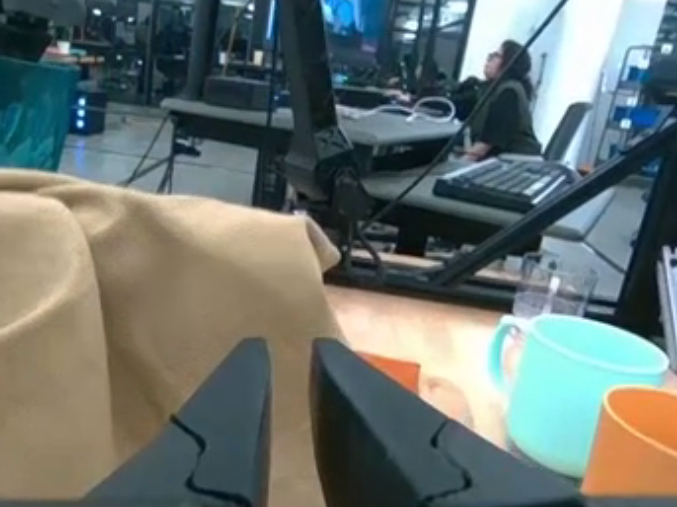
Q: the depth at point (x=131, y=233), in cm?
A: 22.0 centimeters
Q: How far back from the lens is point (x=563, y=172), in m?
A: 1.311 meters
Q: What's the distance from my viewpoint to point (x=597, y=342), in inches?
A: 19.4 inches
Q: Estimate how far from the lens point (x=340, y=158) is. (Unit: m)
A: 0.750 meters
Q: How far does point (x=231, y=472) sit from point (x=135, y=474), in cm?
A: 1.0 centimeters
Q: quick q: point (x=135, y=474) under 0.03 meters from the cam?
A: no
